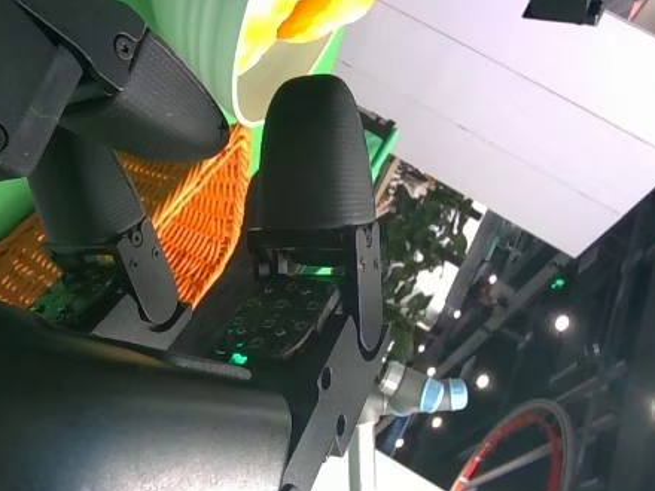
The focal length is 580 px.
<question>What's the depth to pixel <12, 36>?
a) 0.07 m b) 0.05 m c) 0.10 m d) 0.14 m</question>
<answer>a) 0.07 m</answer>
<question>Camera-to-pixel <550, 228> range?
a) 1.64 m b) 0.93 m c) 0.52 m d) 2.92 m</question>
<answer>d) 2.92 m</answer>
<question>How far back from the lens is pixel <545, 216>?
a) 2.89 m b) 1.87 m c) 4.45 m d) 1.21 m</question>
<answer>a) 2.89 m</answer>
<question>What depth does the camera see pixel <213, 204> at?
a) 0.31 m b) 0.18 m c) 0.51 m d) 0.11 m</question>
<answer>c) 0.51 m</answer>
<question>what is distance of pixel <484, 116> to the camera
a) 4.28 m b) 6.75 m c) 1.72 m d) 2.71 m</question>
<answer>d) 2.71 m</answer>
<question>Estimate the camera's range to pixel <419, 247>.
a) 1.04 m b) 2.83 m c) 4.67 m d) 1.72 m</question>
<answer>c) 4.67 m</answer>
